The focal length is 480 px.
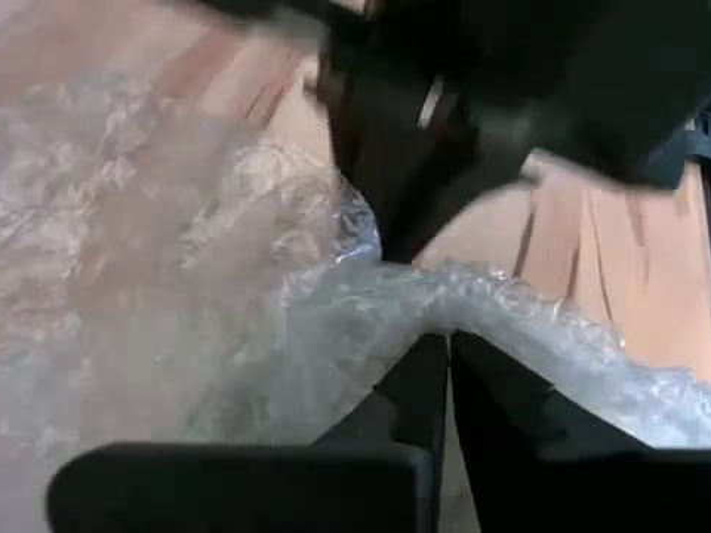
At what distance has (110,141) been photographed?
0.734 feet

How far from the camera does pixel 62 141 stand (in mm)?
218

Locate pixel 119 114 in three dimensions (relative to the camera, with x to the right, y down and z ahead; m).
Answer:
(-0.108, -0.070, 0.230)

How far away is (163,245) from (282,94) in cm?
10.4

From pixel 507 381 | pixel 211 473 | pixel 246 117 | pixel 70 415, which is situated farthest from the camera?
pixel 246 117

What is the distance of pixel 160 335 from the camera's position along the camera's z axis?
19.3 cm

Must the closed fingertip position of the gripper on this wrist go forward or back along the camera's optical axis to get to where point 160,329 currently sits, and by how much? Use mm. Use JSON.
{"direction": "forward", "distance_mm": 86}

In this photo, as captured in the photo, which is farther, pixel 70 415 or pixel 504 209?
pixel 504 209

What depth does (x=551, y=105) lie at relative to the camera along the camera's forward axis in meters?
0.113

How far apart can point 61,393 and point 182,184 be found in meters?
0.098

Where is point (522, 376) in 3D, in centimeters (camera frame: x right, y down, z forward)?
(2.7, 1.8, 7.6)

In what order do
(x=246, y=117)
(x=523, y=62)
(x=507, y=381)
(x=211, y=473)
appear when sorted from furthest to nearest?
1. (x=246, y=117)
2. (x=523, y=62)
3. (x=507, y=381)
4. (x=211, y=473)

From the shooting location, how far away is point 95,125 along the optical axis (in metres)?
0.225

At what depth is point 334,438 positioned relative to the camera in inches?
2.38

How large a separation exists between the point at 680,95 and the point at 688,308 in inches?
8.08

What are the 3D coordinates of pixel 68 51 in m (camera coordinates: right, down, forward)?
(-0.134, -0.101, 0.236)

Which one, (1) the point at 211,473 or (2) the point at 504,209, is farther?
(2) the point at 504,209

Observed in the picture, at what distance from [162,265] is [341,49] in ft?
0.389

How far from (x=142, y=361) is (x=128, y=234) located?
0.183 feet

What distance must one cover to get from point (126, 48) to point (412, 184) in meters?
0.176

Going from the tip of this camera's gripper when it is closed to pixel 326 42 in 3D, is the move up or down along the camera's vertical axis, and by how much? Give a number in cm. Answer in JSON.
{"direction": "up", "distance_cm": 8.5}

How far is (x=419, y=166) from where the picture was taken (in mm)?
154

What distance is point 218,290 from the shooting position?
205 mm

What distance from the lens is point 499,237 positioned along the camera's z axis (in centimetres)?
25.0

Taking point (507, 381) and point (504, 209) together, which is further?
point (504, 209)

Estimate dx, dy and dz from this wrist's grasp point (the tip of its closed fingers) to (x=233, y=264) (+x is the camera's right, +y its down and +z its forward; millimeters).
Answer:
(-71, -21, 103)

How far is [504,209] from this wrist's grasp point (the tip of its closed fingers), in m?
0.173
